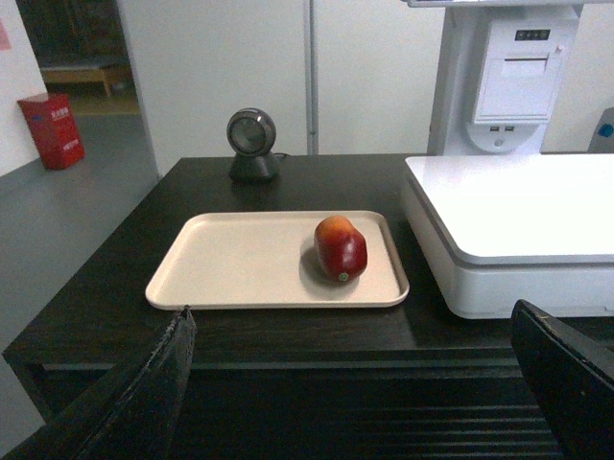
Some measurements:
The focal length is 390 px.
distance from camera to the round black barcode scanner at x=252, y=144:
72.7 centimeters
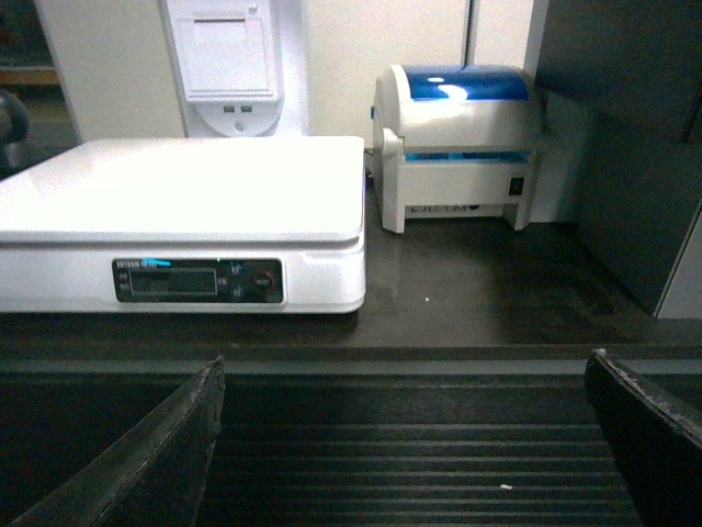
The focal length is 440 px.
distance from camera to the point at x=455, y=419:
38.5 centimeters
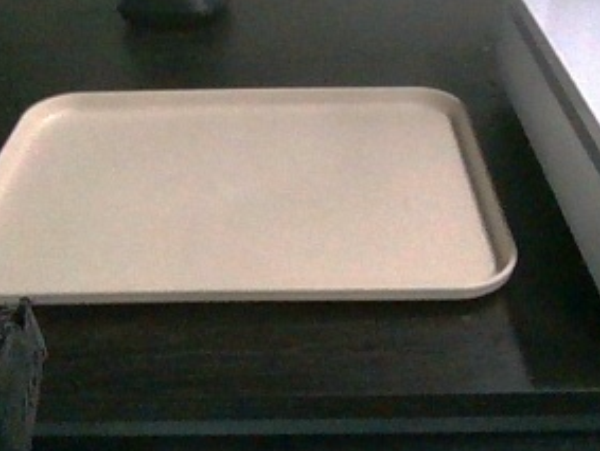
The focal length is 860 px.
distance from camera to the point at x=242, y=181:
52.3 centimeters
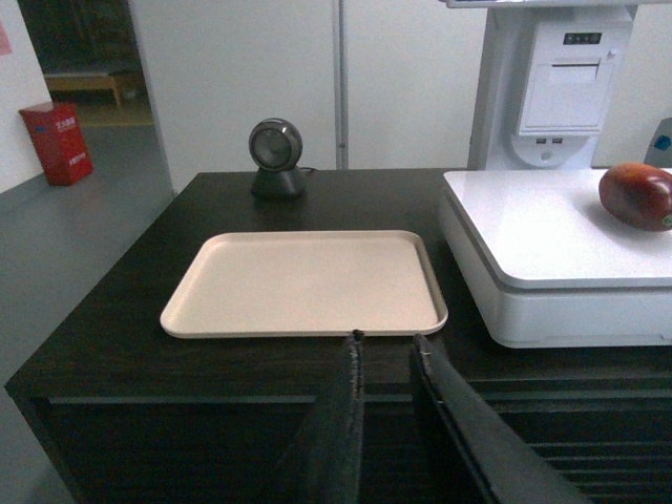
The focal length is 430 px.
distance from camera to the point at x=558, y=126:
59.9 centimeters
